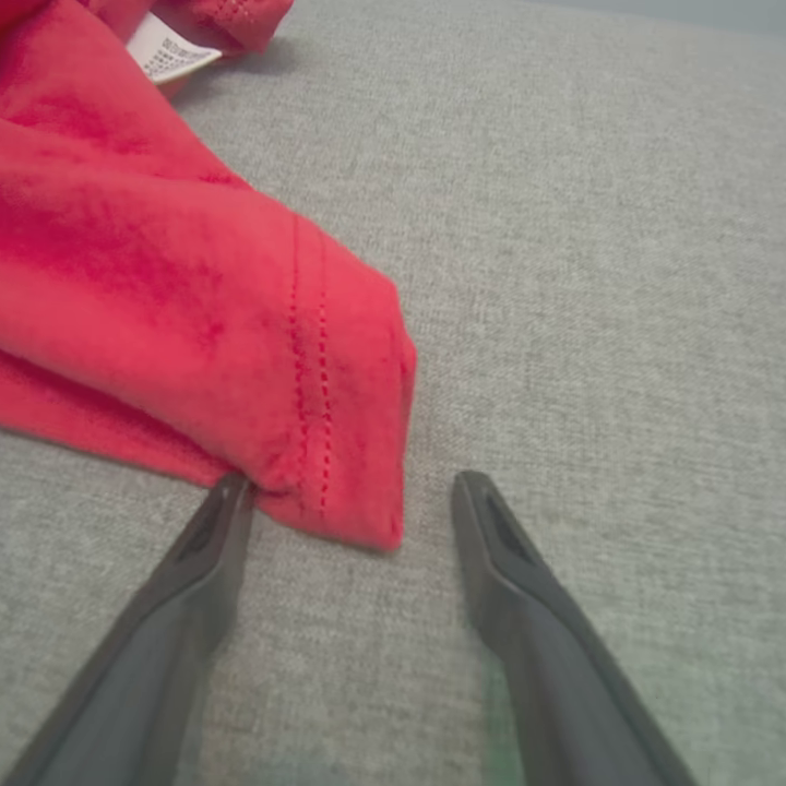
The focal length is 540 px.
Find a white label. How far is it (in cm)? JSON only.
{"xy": [164, 52], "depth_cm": 16.1}
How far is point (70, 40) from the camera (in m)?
0.136
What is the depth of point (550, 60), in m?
0.200
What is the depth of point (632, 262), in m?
0.132
